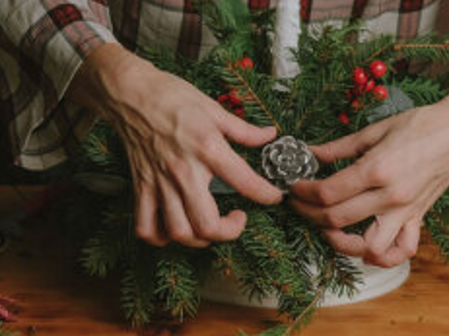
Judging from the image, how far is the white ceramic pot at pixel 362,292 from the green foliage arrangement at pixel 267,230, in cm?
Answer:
My estimate is 14.2 cm.
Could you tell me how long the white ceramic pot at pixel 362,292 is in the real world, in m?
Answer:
Somewhere around 0.176 m.
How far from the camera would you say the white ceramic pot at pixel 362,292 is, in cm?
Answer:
Roughly 131.3 cm from the viewpoint.
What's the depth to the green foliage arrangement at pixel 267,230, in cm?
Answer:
I'd estimate 121.1 cm.
